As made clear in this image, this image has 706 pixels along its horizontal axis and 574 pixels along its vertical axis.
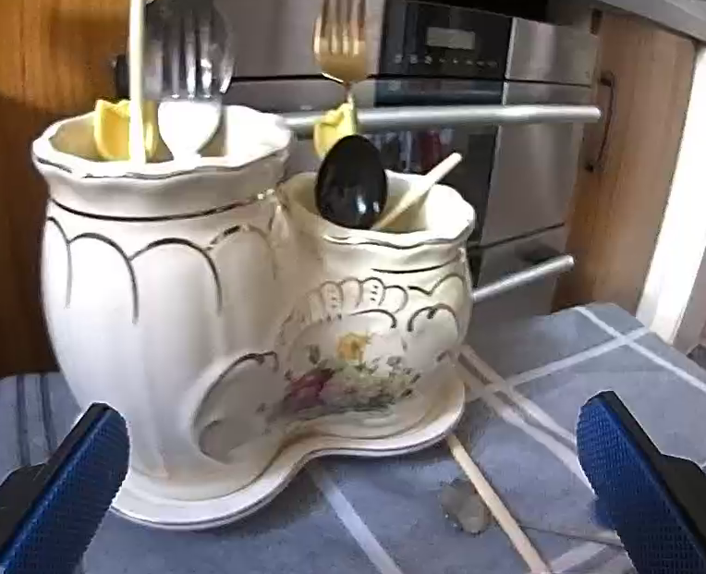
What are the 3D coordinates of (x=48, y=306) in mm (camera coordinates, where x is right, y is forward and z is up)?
(-99, 168, -8)

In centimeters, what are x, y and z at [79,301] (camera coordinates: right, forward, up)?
(-8.1, 15.6, -0.5)

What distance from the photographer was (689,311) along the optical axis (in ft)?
3.769

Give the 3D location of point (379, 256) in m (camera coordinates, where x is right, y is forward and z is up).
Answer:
(0.009, 0.201, 0.011)

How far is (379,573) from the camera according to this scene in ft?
0.675

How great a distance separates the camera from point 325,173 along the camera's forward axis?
0.771 feet

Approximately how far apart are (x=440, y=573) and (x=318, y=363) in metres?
0.100

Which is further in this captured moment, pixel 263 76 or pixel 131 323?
pixel 263 76

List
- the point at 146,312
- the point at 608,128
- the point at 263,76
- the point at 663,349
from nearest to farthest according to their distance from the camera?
the point at 146,312 → the point at 663,349 → the point at 263,76 → the point at 608,128

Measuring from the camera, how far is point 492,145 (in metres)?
0.639

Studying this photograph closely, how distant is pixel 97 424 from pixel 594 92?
2.665 feet

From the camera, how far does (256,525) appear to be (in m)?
0.222

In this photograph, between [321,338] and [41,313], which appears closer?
[321,338]

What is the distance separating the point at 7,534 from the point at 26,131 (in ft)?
1.149

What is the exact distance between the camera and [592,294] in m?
0.992

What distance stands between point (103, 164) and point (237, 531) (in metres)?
0.155

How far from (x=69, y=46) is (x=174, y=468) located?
0.295 meters

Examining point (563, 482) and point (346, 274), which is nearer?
point (346, 274)

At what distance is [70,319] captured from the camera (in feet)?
0.525

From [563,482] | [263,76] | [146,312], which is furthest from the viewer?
[263,76]

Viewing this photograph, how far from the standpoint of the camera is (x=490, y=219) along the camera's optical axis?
0.694m

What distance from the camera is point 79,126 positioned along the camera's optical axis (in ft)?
0.589

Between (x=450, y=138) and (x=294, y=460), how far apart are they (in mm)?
451
